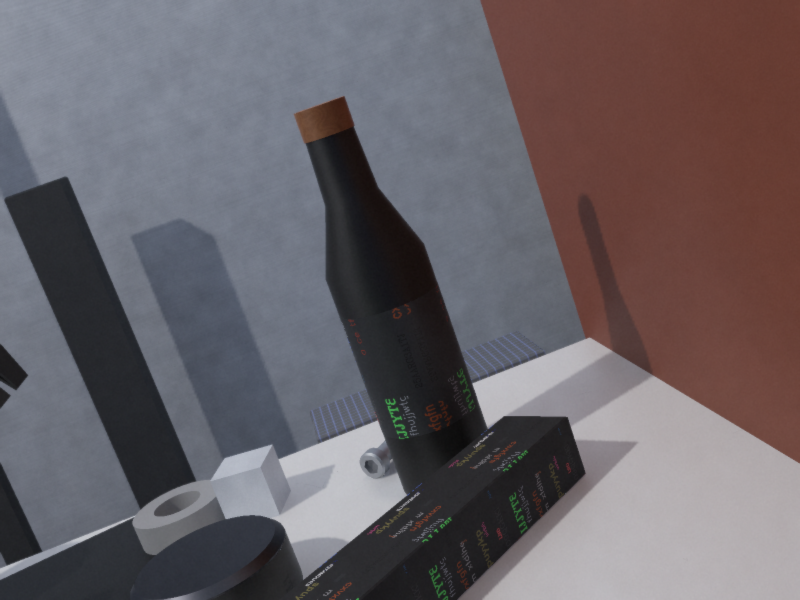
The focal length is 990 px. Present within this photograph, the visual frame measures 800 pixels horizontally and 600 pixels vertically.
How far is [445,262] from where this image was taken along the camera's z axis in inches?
115.16

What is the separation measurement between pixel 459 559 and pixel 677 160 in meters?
0.22

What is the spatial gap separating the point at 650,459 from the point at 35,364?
8.195 feet

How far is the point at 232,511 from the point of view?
62.7 cm

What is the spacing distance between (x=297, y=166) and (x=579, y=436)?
229.0 centimetres

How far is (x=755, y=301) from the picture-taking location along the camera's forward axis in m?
0.46

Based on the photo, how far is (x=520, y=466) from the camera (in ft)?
1.64

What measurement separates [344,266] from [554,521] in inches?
6.89

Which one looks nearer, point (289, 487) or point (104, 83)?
point (289, 487)

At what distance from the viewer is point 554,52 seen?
593 mm

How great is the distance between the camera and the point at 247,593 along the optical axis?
48.3 centimetres

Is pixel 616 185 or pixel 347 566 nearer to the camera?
pixel 347 566

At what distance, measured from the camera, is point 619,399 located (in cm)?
61.8

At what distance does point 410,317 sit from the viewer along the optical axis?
0.55 m

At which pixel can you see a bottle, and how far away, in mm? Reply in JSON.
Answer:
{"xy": [389, 305], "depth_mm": 543}

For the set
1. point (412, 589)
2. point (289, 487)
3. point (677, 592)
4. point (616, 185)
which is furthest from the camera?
point (289, 487)

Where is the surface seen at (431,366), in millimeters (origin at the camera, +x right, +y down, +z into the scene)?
(18, 37, 554)

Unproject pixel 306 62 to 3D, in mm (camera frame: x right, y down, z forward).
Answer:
(-260, -659, 2752)
